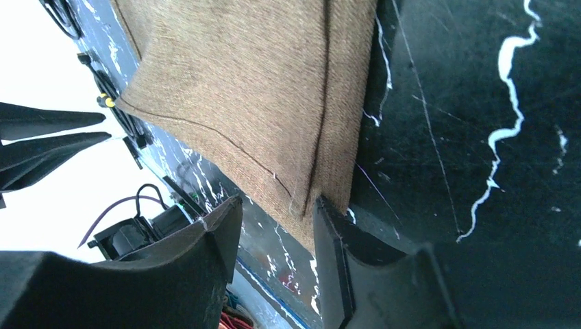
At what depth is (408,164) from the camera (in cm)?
11.2

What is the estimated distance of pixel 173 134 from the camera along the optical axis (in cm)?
24.0

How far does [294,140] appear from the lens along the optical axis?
0.468 ft

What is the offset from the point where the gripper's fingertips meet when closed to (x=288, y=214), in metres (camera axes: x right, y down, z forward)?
(0.006, 0.011, 0.032)

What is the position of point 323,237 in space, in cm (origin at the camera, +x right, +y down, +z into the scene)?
(1.1, 2.3, 9.9)

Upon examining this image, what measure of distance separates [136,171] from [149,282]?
75.9cm

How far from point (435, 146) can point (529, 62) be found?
0.036 metres

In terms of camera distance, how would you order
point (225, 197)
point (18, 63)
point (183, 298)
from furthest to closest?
point (18, 63) > point (225, 197) > point (183, 298)

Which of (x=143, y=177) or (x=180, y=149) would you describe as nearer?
(x=180, y=149)

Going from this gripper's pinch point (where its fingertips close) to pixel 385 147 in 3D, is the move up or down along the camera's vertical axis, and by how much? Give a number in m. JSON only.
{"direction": "up", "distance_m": 0.026}

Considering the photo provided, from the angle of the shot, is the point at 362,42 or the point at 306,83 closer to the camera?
the point at 362,42

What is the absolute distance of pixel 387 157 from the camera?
0.118 metres

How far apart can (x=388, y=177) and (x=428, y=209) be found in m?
0.020

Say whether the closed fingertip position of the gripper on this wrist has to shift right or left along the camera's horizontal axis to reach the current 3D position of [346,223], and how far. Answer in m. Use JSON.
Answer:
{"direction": "right", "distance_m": 0.027}

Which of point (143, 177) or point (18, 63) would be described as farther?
point (143, 177)

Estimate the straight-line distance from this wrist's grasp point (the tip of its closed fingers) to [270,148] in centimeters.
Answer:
3.2

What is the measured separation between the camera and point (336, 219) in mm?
107

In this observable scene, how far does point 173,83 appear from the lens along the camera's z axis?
0.200 metres

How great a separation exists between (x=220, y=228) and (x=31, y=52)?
620mm

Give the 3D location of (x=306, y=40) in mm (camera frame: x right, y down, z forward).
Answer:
(6, -45, 105)

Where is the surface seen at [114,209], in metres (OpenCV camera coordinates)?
(-0.430, 0.102, 0.719)

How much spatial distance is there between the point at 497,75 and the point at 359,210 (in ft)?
0.296

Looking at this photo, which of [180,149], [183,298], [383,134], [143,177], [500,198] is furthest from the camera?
[143,177]

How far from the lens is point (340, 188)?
14.1 cm

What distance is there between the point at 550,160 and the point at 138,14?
255mm

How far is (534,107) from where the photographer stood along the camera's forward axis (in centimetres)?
7.3

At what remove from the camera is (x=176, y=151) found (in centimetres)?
37.9
